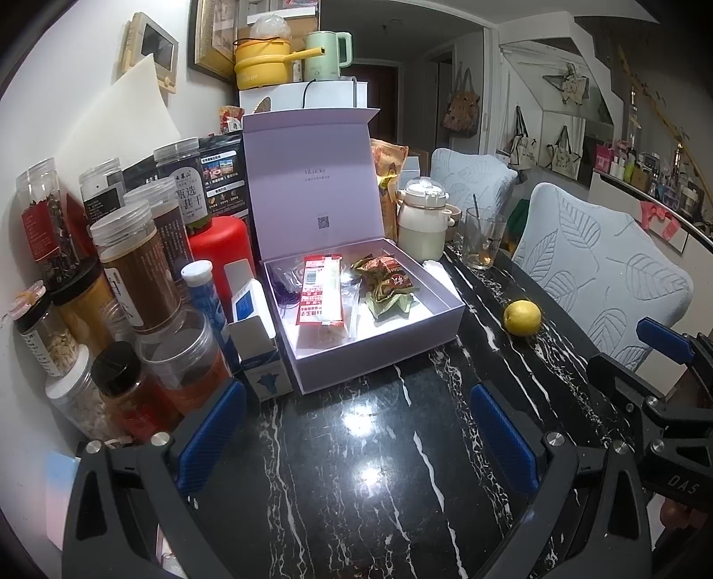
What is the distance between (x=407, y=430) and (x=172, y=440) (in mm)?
241

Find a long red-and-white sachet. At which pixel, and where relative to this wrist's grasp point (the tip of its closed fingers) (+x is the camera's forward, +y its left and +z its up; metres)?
[319,299], offset (0.223, 0.046, 0.038)

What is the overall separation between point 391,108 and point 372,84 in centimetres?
46.5

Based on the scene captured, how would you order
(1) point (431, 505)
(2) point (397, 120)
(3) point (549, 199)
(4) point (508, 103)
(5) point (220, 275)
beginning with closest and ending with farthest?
1. (1) point (431, 505)
2. (5) point (220, 275)
3. (3) point (549, 199)
4. (4) point (508, 103)
5. (2) point (397, 120)

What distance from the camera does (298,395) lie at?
293 millimetres

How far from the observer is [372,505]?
193 mm

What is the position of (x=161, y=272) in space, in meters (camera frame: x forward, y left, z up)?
(0.187, 0.162, 0.024)

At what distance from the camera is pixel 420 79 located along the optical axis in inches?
100.86

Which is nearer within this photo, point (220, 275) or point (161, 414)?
point (161, 414)

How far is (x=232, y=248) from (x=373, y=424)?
10.04 inches

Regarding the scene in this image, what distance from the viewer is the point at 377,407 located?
281 millimetres

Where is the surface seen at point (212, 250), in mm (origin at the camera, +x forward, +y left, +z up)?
(282, 165, 58)

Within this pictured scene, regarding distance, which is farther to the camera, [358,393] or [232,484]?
[358,393]

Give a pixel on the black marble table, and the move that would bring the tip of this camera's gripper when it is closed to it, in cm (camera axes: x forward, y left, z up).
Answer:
(357, 468), offset (9.4, -0.2, -12.3)

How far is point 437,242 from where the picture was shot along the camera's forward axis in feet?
1.608

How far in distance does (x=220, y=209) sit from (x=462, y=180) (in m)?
0.773

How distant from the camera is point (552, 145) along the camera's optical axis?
1.659 meters

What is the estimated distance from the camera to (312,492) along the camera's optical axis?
0.203 m

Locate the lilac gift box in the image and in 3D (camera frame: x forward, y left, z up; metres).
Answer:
(379, 352), at (0.306, -0.028, -0.058)

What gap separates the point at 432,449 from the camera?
23.6cm
